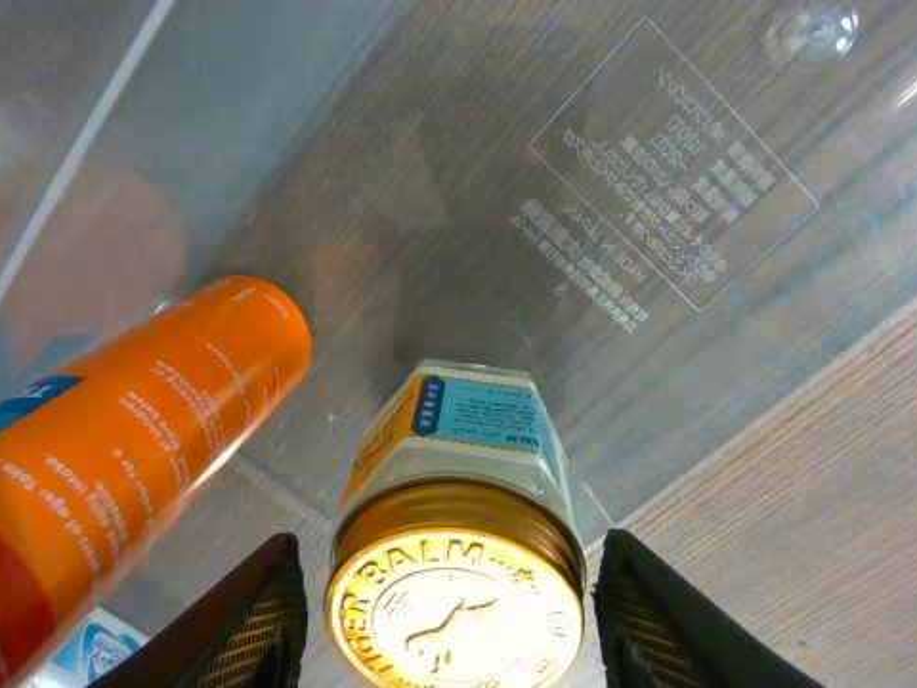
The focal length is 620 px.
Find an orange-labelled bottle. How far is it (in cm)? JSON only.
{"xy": [2, 524], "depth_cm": 6.1}
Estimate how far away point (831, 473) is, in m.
0.140
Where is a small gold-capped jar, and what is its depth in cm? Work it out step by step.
Position in the image: (457, 583)
Edges: (342, 523), (572, 523)
Apparent span = 572 − 342 = 230 px
Physical span ≈ 3.4 cm
Distance from the camera = focal length × physical span / apparent span = 620 × 3.4 / 230 = 9.2 cm
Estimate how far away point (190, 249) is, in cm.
13.1
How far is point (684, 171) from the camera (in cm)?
11.8
